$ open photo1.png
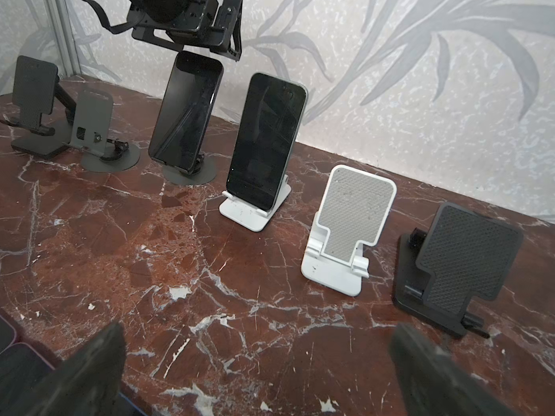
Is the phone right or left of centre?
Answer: Left.
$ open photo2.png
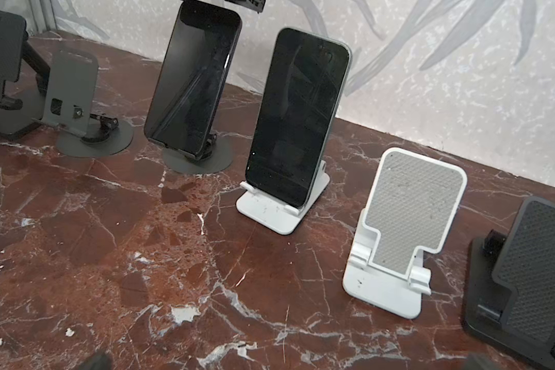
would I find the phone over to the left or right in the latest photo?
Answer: Left.
